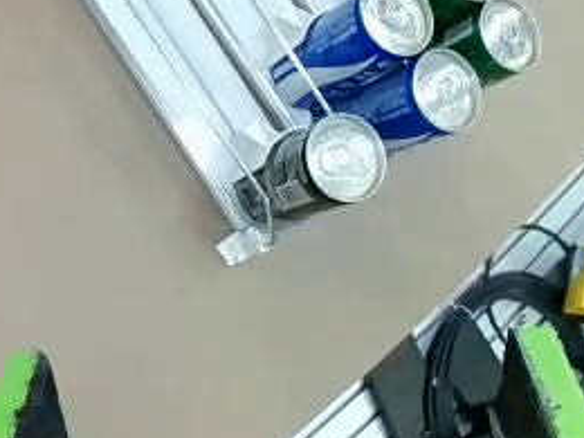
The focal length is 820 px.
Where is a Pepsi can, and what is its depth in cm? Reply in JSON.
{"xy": [378, 30], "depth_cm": 47.1}
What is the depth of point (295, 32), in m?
0.607
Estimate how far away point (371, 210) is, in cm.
60.7
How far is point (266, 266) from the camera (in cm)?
56.6
